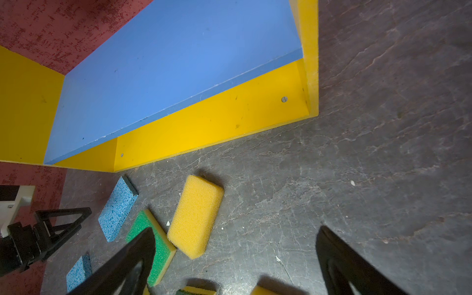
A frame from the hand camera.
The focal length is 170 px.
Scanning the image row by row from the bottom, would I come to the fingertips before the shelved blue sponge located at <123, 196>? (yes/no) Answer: Yes.
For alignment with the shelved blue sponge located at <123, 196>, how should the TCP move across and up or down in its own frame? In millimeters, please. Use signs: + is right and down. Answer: -263, 191
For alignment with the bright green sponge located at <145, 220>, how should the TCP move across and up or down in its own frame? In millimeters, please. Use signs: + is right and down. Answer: -180, 191
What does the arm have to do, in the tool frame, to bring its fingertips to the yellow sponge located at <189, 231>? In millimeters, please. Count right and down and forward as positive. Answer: -74, 157, 123
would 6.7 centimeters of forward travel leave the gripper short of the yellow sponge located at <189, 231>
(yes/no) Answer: Yes.
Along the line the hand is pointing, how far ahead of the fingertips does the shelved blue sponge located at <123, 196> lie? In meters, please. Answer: 0.237
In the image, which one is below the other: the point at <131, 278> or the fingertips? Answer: The point at <131, 278>.
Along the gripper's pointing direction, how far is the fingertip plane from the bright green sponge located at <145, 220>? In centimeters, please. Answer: 17.2
